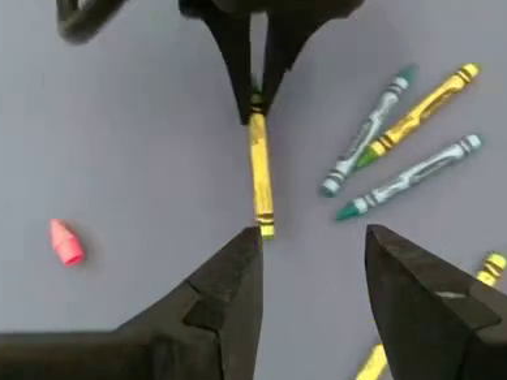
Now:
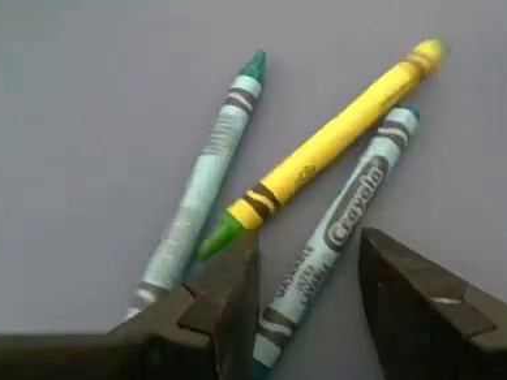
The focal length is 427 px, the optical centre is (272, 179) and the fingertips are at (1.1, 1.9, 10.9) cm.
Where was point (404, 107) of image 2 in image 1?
[477, 135]
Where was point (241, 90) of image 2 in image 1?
[398, 85]
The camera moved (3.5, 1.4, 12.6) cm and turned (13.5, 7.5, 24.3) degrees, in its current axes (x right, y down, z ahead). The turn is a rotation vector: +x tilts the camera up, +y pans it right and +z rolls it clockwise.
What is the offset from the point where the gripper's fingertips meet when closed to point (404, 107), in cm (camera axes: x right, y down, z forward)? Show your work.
In image 1: (477, 135)
Lens distortion: small
With the camera's turn undone = (477, 135) rotated by (-13.5, -7.5, -24.3) degrees = (397, 169)
Disparity in y = 169 - 107 = 62 px
Pixels from centre = 169 - 179 = -10 px
Depth = (focal length * move down - pixels from centre * move ahead) / disparity = (427 * 1.4 - (-10) * 12.6) / 62 = (597.8 - (-126)) / 62 = 723.8 / 62 = 11.7 cm
Right of the camera = (x - centre x) * depth / focal length = (404 - 272) * 11.7 / 427 = 3.6 cm
Down from the camera = (y - centre y) * depth / focal length = (107 - 179) * 11.7 / 427 = -2.0 cm
Offset = (right, down, depth) - fingertips = (3.6, -2.0, 11.7) - (1.1, 1.9, 10.9) = (2.5, -3.9, 0.8) cm
Is that point where the fingertips would close? no
